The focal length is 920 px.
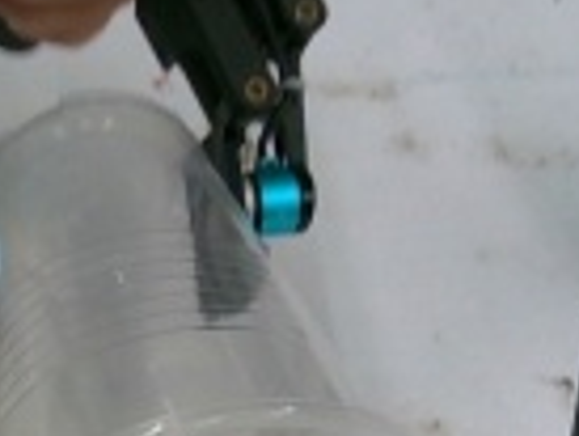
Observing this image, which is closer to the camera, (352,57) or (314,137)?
(314,137)

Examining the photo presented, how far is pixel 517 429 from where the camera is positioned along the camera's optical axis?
0.998ft

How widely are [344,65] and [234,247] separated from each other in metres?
0.30

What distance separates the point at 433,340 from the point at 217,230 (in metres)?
0.18

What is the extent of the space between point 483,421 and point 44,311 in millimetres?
199

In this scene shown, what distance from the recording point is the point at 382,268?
34.9cm

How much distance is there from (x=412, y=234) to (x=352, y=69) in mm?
106

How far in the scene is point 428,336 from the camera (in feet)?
1.07

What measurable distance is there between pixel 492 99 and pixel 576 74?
0.157 ft

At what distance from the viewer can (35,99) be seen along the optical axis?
1.312 ft

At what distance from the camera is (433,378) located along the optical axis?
315 millimetres

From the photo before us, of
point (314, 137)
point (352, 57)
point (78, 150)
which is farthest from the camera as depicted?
point (352, 57)

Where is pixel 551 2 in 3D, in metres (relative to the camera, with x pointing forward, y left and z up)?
(0.502, -0.126, 0.105)

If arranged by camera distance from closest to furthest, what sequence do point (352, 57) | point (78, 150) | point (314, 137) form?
point (78, 150), point (314, 137), point (352, 57)

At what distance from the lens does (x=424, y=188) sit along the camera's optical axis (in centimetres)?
38.6

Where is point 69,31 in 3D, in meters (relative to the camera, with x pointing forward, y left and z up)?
(0.250, 0.060, 0.050)

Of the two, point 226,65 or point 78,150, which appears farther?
point 226,65

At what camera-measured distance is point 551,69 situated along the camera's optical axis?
0.46 m

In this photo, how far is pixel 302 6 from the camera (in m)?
0.21

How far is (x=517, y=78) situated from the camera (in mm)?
450

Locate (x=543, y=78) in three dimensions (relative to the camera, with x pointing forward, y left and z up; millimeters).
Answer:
(452, -111, 61)

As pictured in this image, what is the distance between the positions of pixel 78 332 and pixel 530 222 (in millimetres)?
274
